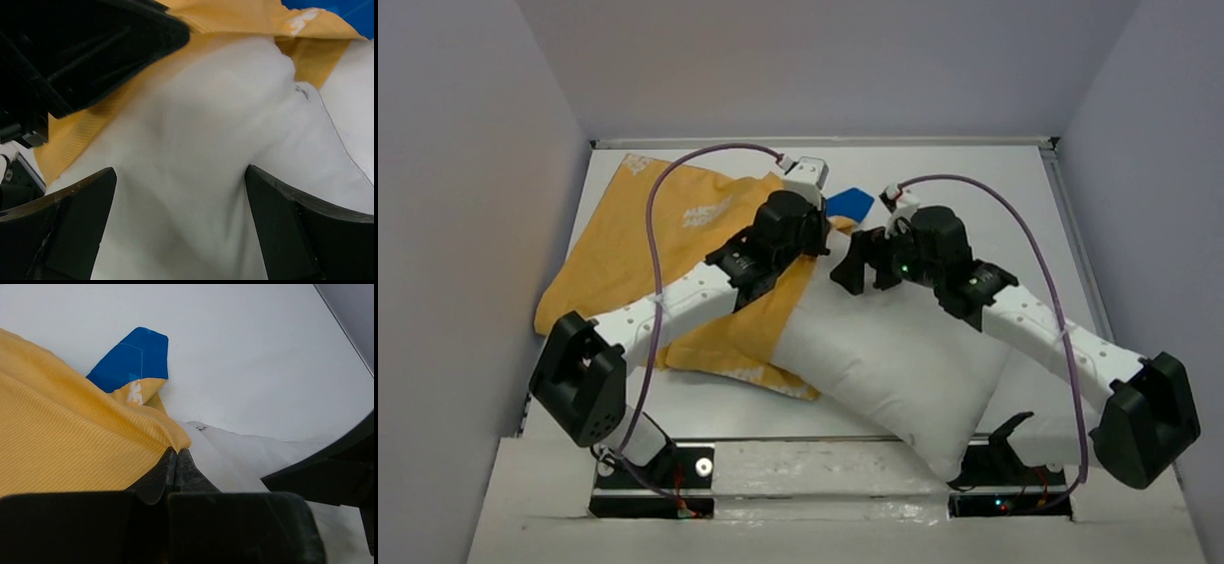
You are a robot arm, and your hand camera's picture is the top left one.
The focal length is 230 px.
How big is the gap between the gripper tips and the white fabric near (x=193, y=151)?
approximately 1.4 cm

